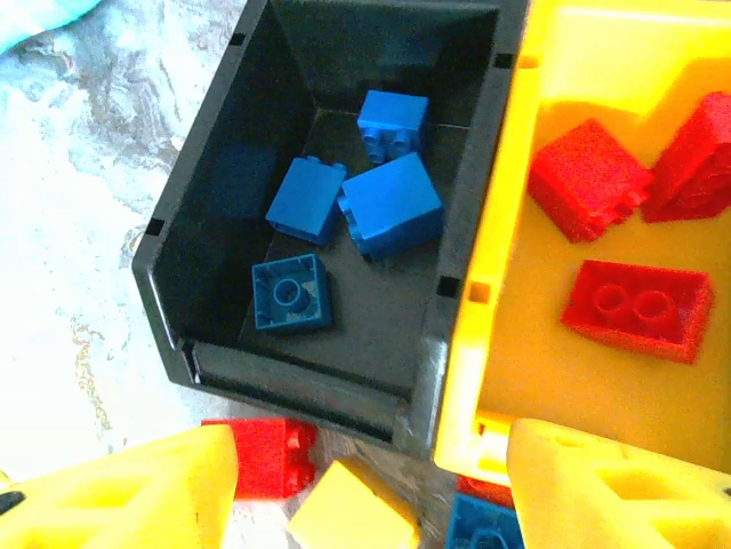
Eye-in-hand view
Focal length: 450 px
**Looking at this image, which object is closer to the gripper's fingertips: the yellow bin at (531, 344) or the red brick at (260, 455)?
A. the yellow bin
B. the red brick**
B

**Which is farther from the fingertips of the gripper in this image, the yellow brick at (348, 516) or the black bin at (206, 229)?
A. the black bin
B. the yellow brick**
A

